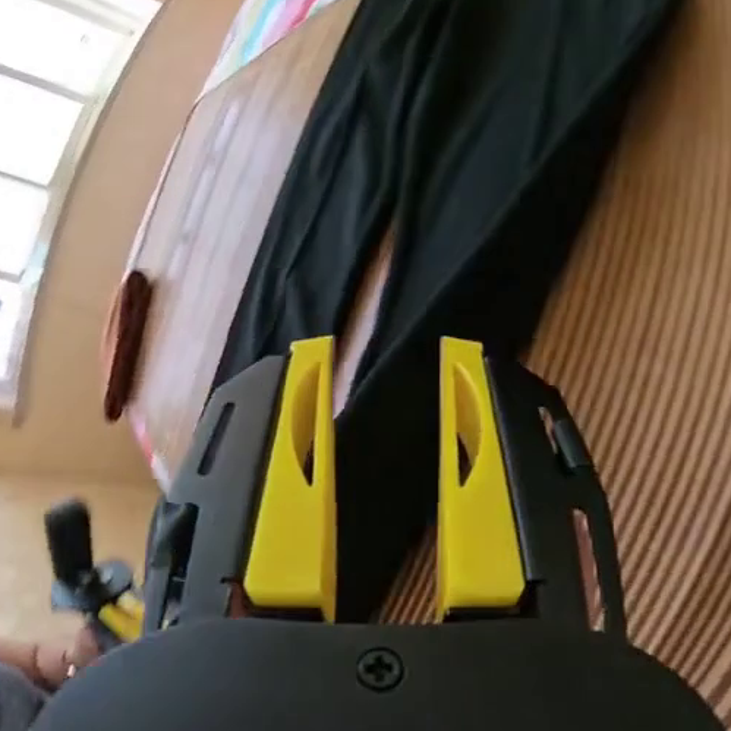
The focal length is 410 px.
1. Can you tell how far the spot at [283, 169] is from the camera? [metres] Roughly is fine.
0.51 m
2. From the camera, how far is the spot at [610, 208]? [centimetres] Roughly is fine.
21 cm
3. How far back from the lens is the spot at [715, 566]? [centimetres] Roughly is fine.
14 cm
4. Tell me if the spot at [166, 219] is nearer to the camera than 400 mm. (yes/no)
no
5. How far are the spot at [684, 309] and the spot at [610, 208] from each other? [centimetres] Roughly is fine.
8 cm
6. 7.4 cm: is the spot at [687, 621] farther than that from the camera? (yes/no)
yes
